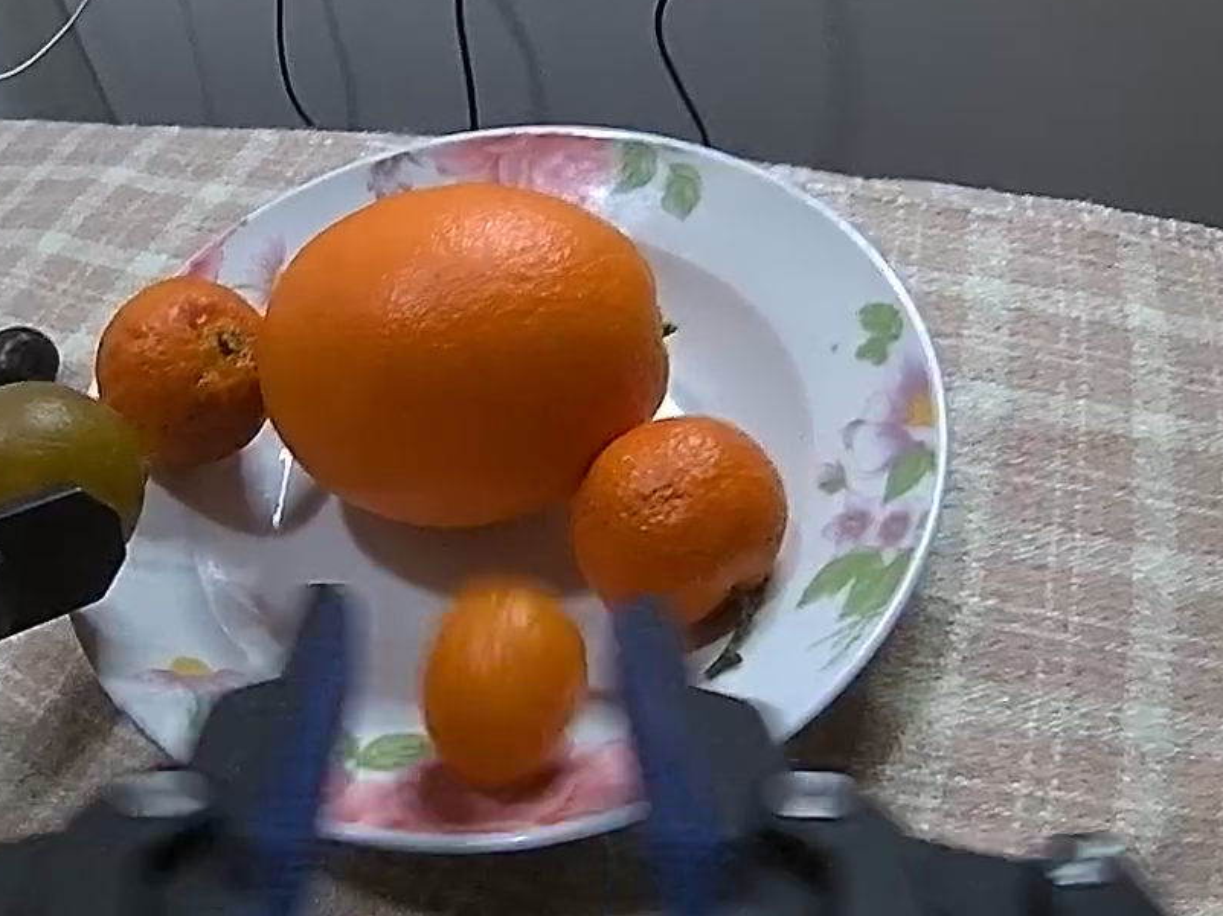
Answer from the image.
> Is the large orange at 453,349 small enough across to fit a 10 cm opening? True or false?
true
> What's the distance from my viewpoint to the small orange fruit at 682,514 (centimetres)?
14.3 cm
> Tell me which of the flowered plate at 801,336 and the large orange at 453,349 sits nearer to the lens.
the large orange
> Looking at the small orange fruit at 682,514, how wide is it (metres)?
0.035 m
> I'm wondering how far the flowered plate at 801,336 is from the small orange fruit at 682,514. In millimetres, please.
66 mm
